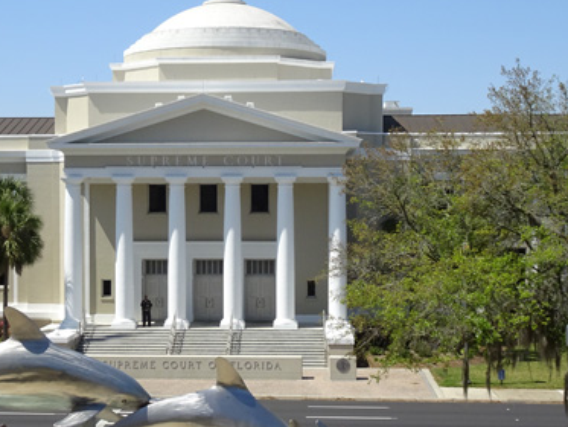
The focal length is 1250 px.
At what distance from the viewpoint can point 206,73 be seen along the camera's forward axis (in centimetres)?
5374

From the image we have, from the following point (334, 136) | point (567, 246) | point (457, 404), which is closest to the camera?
point (567, 246)

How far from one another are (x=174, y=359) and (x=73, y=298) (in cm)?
822

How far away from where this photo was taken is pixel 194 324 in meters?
49.5

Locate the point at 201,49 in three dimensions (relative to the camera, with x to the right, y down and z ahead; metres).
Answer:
(-3.59, -7.14, 54.44)

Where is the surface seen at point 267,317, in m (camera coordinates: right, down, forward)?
(-0.69, 4.26, 50.82)

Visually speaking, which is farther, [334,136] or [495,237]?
[334,136]

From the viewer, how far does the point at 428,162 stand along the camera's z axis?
122ft

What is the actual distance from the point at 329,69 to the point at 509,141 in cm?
2882

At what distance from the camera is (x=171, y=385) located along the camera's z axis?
128 ft

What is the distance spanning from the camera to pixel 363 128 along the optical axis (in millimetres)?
53082

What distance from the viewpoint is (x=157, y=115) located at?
155 feet

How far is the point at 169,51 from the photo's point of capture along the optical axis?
5500 centimetres

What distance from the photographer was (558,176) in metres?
24.9

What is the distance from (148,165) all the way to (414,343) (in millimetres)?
22314

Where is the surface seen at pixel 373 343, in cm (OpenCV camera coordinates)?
(332, 483, 4632)

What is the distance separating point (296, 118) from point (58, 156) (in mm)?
11041

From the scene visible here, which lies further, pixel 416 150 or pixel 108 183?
pixel 108 183

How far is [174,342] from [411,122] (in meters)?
20.8

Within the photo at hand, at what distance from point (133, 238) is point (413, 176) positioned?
19.2m

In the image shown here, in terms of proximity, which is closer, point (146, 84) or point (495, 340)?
point (495, 340)

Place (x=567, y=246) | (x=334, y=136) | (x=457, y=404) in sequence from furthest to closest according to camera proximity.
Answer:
(x=334, y=136), (x=457, y=404), (x=567, y=246)

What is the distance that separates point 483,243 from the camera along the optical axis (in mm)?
26431
